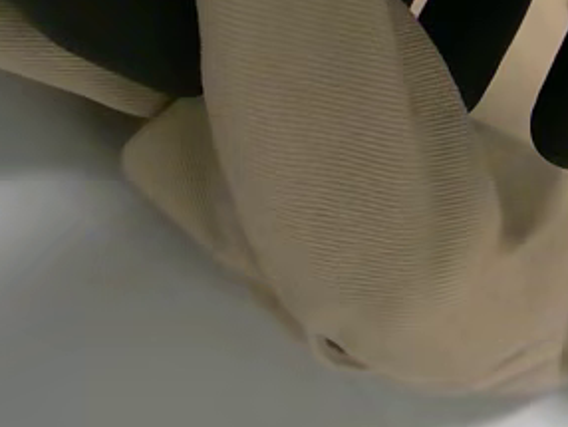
(1) What's the camera's distance to the spot at <8, 92>? A rough figure will do.
Solution: 16 centimeters from the camera.
(2) What's the camera's distance to the spot at <181, 400>? A rough figure will do.
Solution: 14 centimeters from the camera.
(3) What's the camera's distance to the spot at <211, 273>? A rough figure will do.
Solution: 16 centimeters from the camera.
